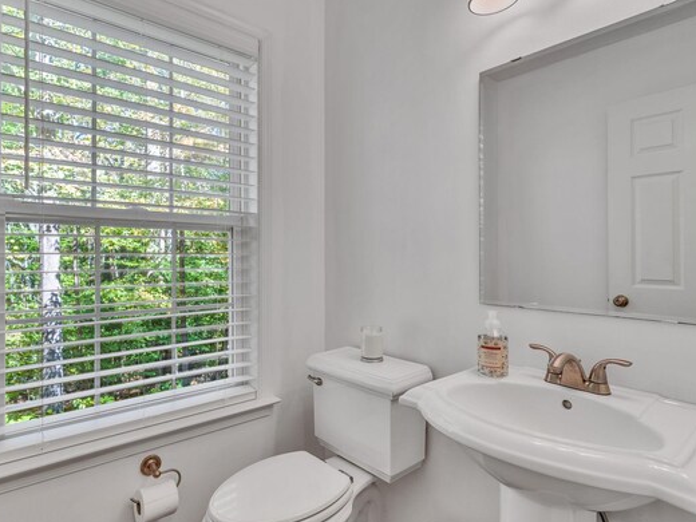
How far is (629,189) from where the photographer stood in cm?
106

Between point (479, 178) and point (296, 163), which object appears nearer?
point (479, 178)

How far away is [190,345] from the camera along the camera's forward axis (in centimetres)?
150

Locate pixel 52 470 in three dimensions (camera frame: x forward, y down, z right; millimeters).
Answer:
(1150, 627, -886)

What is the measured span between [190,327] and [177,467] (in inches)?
19.6

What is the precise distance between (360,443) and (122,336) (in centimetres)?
91

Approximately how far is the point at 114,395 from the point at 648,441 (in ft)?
5.08

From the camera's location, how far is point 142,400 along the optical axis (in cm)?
140

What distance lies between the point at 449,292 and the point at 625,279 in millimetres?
510

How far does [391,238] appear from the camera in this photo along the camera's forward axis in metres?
1.61

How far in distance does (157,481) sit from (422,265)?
121 cm

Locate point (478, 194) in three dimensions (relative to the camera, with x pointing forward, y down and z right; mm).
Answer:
(1339, -219, 426)

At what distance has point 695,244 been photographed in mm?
971

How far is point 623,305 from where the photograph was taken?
3.52 feet

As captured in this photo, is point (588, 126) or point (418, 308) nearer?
point (588, 126)

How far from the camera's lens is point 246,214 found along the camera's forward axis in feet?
5.42

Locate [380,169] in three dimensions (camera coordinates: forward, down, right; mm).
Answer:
(1646, -377, 131)

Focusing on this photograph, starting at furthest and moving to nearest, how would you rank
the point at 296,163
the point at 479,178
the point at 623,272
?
the point at 296,163
the point at 479,178
the point at 623,272

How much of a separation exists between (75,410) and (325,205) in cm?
127

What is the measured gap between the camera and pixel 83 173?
1260 millimetres

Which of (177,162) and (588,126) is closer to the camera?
(588,126)

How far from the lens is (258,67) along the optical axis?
1.65 meters

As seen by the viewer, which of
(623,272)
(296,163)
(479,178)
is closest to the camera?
(623,272)
